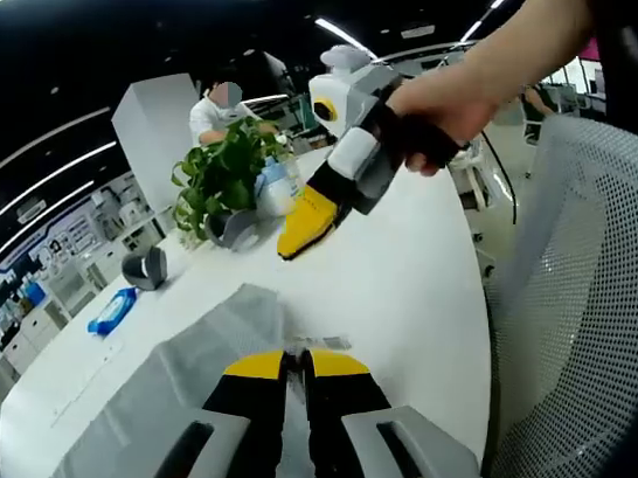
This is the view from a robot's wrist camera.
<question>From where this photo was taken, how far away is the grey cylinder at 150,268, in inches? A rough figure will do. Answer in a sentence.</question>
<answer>Measured from the camera, the grey cylinder at 150,268 is 20in away.</answer>
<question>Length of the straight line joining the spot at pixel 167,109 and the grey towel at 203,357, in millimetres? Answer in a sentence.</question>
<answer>The distance from the spot at pixel 167,109 to the grey towel at 203,357 is 3600mm.</answer>
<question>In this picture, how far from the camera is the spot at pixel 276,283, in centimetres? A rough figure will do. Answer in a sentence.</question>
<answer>From the viewpoint of this photo, the spot at pixel 276,283 is 39cm away.</answer>
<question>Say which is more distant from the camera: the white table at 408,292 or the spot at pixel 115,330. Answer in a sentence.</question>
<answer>Measured from the camera, the farther of the white table at 408,292 and the spot at pixel 115,330 is the spot at pixel 115,330.</answer>
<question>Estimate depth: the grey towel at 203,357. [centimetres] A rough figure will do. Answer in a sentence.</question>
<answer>In camera coordinates, the grey towel at 203,357 has a depth of 27cm.</answer>
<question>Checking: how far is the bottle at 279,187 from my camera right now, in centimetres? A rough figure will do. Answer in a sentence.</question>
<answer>The z-distance from the camera to the bottle at 279,187 is 62cm.</answer>
